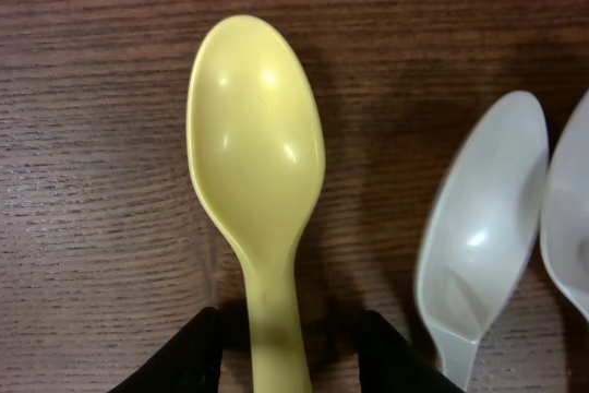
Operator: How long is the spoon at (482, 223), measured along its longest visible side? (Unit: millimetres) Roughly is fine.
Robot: The true length of the spoon at (482, 223), not its pixel size, is 76 mm.
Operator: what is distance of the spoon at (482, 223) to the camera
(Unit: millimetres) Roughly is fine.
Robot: The estimated depth of the spoon at (482, 223) from the camera is 90 mm.
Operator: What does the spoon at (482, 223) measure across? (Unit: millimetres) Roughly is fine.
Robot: The breadth of the spoon at (482, 223) is about 27 mm.
